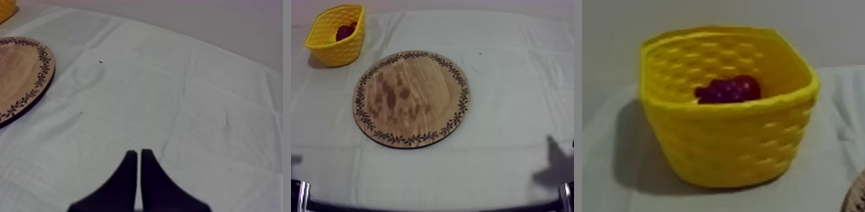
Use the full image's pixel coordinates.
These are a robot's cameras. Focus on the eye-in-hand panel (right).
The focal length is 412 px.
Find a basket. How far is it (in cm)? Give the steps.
Pixel: (731, 142)
Edges: (641, 107), (813, 107)
Apparent size = 813 - 641 = 172 px
True size ~ 17.4 cm
Depth = focal length * true size / apparent size = 412 * 17.4 / 172 = 41.7 cm
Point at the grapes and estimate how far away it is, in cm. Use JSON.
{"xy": [728, 90], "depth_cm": 52.1}
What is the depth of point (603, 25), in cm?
65.5
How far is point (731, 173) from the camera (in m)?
0.43
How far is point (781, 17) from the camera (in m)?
0.63
